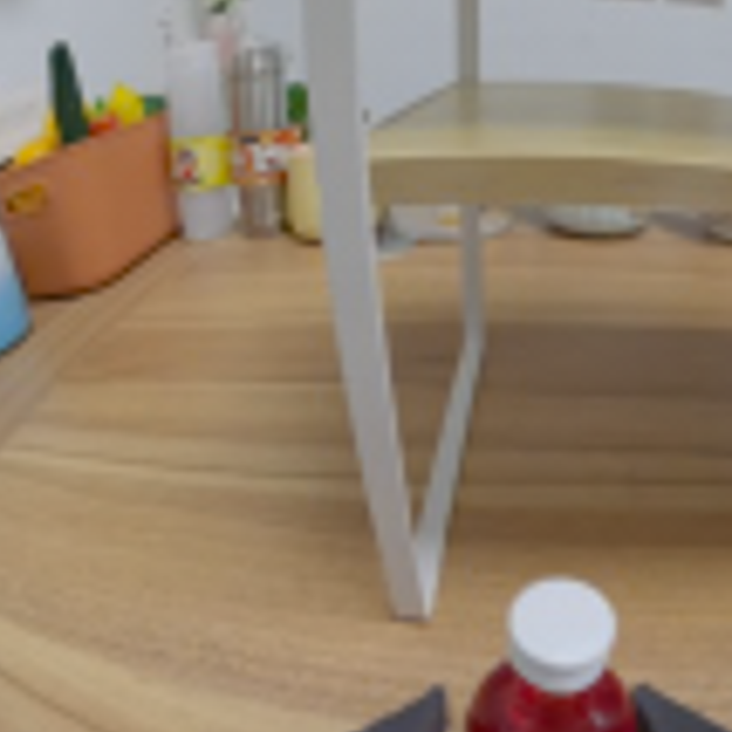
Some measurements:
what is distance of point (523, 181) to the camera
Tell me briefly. About 113 mm from the camera.
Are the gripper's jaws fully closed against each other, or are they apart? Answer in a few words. Apart, with something between them
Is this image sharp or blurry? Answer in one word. Blurry
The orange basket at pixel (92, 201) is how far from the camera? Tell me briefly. It's 519 mm away.
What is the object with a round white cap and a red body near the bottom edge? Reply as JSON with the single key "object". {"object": "bottle"}
